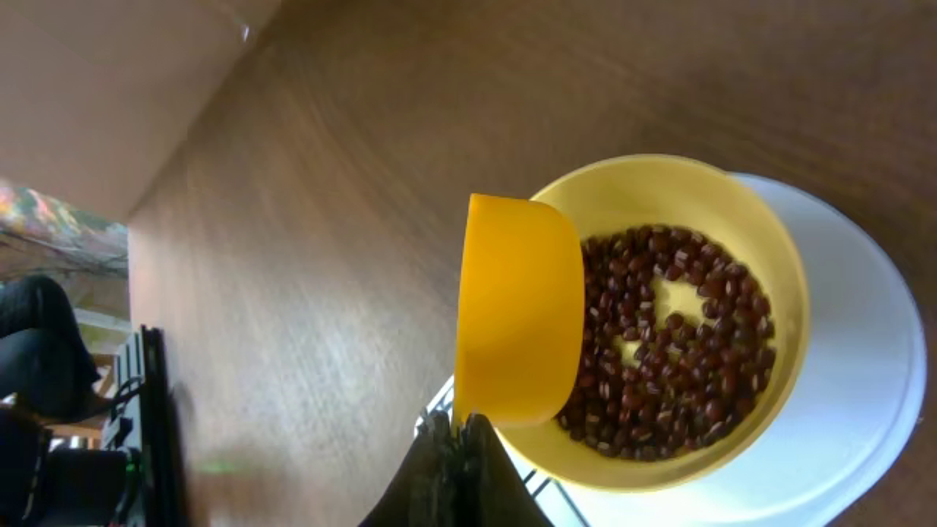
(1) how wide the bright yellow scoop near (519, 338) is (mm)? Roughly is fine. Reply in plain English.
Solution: The bright yellow scoop near (519, 338) is roughly 30 mm across.
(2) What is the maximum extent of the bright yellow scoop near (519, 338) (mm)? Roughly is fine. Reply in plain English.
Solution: The longest visible dimension of the bright yellow scoop near (519, 338) is 56 mm.
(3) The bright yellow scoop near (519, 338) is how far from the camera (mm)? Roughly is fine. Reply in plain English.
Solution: The camera's distance to the bright yellow scoop near (519, 338) comes out to 108 mm.
